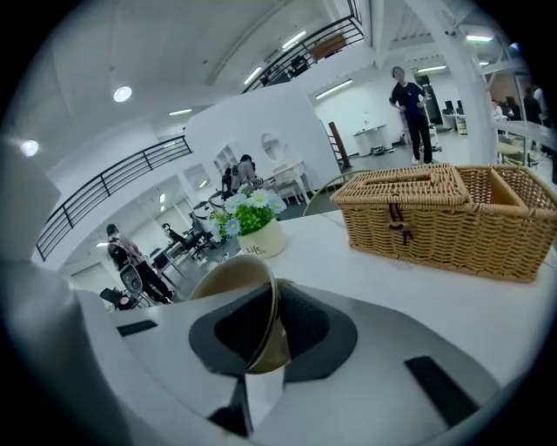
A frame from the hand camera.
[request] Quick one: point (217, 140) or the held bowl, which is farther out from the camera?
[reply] point (217, 140)
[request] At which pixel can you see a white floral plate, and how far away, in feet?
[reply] not in the image
